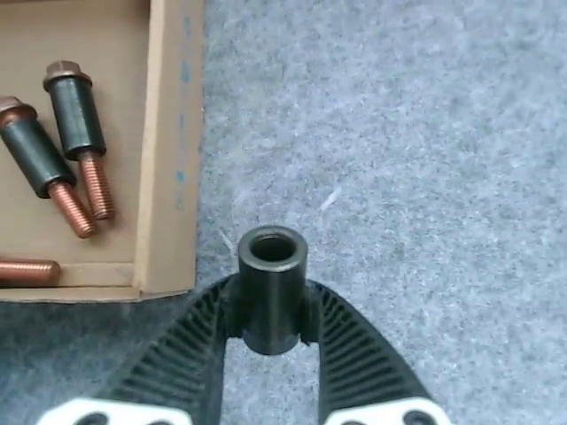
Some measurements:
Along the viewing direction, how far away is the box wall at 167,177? 150mm
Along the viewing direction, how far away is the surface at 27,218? 193mm
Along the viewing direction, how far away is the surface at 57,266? 184mm
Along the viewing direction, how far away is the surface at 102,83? 202mm
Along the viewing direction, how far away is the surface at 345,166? 189mm
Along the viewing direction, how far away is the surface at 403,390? 81mm
